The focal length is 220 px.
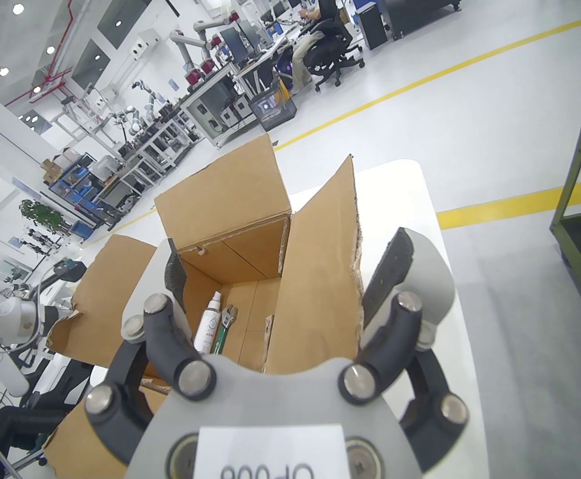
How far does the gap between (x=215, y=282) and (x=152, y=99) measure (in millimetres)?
5524

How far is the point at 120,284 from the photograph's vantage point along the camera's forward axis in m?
0.380

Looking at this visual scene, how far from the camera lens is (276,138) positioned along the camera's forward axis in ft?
8.395

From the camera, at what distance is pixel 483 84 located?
4.211ft

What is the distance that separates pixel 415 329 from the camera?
0.066 metres

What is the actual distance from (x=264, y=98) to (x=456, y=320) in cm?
298.9

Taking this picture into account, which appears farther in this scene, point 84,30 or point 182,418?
point 84,30

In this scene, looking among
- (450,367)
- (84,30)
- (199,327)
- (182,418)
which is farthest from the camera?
(84,30)

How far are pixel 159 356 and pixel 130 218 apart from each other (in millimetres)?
5060

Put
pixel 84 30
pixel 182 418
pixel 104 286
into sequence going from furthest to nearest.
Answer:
pixel 84 30 > pixel 104 286 > pixel 182 418

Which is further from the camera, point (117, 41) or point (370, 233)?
point (117, 41)

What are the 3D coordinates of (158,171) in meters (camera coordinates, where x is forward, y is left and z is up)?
(4.590, 2.669, 1.264)

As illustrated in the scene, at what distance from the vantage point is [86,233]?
4596mm

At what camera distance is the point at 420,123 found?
139.7 centimetres

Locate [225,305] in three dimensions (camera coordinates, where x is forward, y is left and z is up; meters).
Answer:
(0.490, 0.130, -0.170)

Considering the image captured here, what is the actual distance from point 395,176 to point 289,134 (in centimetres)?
221.3

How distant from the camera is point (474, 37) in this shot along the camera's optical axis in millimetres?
1650

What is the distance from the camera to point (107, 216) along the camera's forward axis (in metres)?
4.384

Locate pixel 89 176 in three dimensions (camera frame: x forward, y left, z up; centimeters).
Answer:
(437.5, 405.9, 113.6)

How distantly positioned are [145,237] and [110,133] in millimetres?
3393

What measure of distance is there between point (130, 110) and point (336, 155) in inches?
175.99

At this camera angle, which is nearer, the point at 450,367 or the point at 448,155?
the point at 450,367

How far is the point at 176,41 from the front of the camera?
9.468ft
